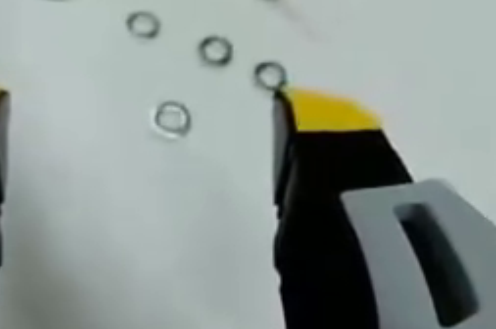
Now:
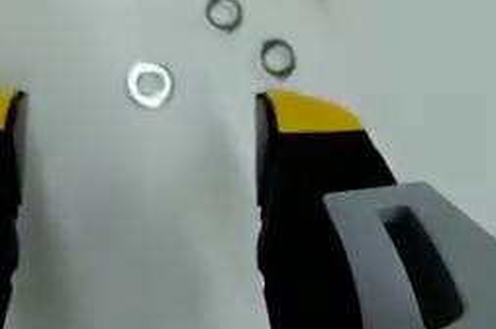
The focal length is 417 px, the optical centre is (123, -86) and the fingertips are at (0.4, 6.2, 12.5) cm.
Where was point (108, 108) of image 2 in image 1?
[137, 146]
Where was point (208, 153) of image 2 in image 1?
[224, 173]
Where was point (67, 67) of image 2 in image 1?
[93, 121]
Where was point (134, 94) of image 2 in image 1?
[157, 130]
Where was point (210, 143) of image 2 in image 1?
[224, 165]
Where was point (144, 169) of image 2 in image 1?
[173, 194]
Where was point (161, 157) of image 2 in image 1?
[187, 181]
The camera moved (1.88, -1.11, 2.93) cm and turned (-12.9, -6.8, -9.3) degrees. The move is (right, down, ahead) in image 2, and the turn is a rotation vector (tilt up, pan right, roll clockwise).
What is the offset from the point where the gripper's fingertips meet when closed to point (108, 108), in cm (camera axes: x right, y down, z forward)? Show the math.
In image 1: (137, 146)
Lens distortion: too large to triangulate
Depth by eye: about 15.4 cm
Right of the camera: about -0.6 cm
Down from the camera: about 7.8 cm
From the fingertips = (right, down, depth) - fingertips = (-0.6, 7.8, 15.4) - (0.4, 6.2, 12.5) = (-1.0, 1.6, 2.9) cm
Between the fingers? no
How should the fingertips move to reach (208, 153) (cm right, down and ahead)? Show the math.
In image 1: (224, 173)
Lens distortion: too large to triangulate
Depth by eye: about 14.2 cm
Right of the camera: about 3.4 cm
Down from the camera: about 9.4 cm
From the fingertips = (right, down, depth) - fingertips = (3.4, 9.4, 14.2) - (0.4, 6.2, 12.5) = (3.0, 3.2, 1.7) cm
Between the fingers? no
